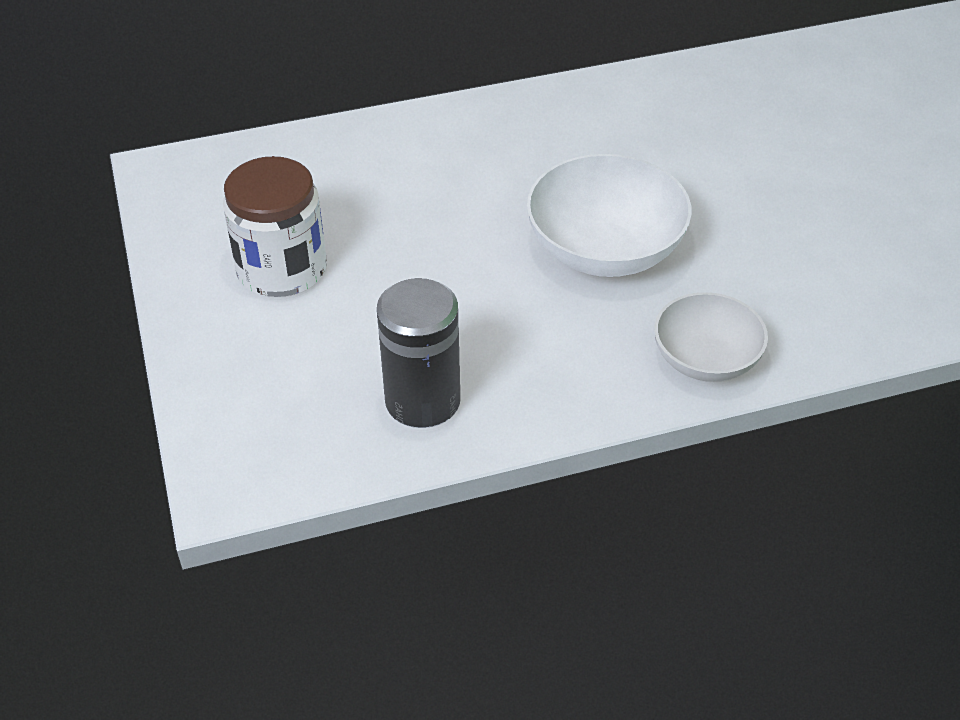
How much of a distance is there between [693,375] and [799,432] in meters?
0.901

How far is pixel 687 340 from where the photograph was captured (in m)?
1.181

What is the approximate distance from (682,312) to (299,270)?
0.355 m

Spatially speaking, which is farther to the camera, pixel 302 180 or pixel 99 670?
pixel 99 670

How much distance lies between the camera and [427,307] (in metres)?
1.044

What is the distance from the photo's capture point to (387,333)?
1.041m

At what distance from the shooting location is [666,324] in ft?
3.852

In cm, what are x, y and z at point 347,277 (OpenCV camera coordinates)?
(-12.7, -7.9, 124.6)

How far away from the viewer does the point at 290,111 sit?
8.286 feet

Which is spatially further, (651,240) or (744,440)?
(744,440)

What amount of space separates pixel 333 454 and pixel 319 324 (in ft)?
0.511

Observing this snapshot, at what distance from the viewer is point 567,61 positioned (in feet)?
8.642

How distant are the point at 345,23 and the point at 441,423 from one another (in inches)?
71.10

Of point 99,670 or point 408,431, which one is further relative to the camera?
point 99,670

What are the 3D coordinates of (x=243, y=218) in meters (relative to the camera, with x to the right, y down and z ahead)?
(-0.211, -0.126, 1.160)

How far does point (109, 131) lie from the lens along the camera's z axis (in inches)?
97.88

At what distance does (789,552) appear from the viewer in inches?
71.72

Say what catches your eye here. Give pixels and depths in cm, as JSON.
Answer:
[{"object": "can", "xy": [419, 352], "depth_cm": 104.3}]
